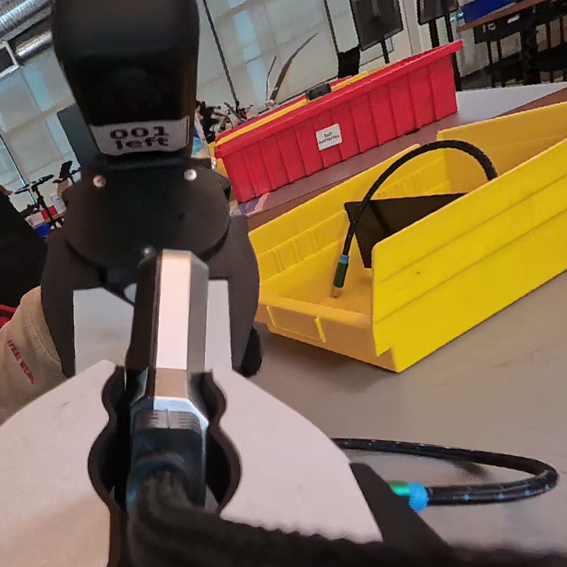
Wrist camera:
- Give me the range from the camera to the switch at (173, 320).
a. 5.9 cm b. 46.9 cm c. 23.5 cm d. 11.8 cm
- d.
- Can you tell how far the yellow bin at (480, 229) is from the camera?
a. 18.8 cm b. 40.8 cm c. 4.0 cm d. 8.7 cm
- b.
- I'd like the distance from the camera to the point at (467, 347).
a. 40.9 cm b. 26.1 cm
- a.
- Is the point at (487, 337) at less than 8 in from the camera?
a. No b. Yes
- a.
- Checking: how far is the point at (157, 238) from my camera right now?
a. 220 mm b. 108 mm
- a.
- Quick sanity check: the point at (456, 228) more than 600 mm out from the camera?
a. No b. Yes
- a.
